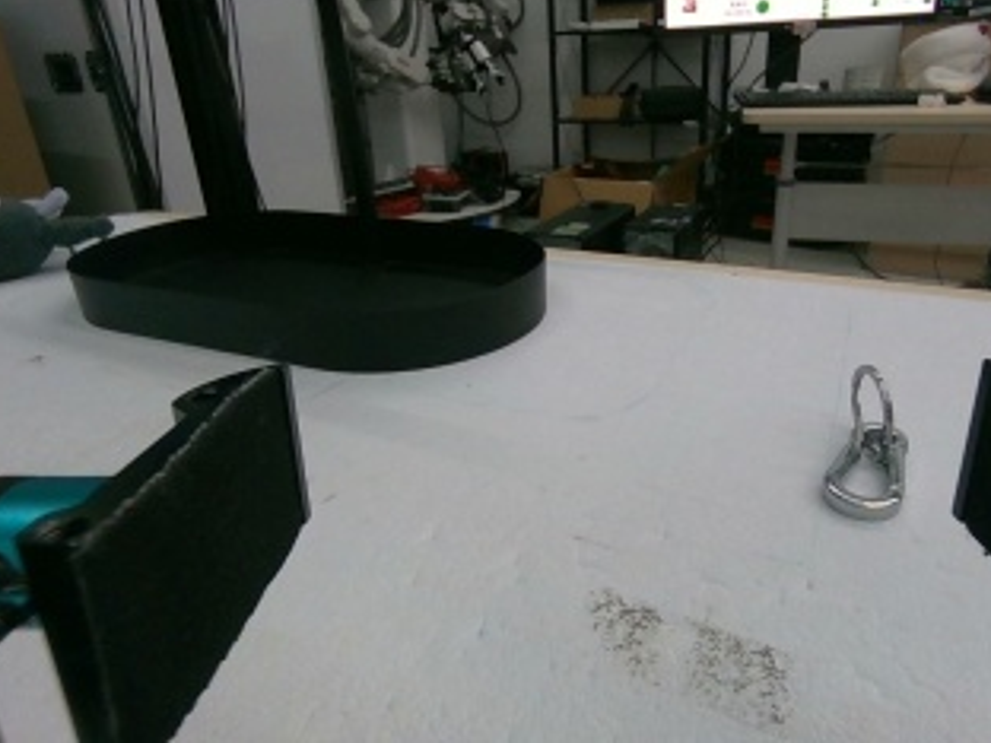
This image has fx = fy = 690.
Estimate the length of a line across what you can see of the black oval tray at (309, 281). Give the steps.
True span ≈ 25.8 cm
Edge pixels: (70, 277), (543, 303)
Span in the image = √((543 − 70)² + (303 − 277)²) = 474 px
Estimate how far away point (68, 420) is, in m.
0.29
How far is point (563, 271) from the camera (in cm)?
44.4
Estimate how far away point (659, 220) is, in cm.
183.0
